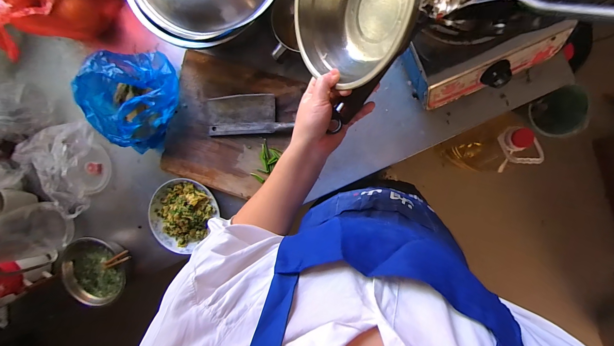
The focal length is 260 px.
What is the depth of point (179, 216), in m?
0.659
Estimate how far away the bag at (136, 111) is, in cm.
60.6
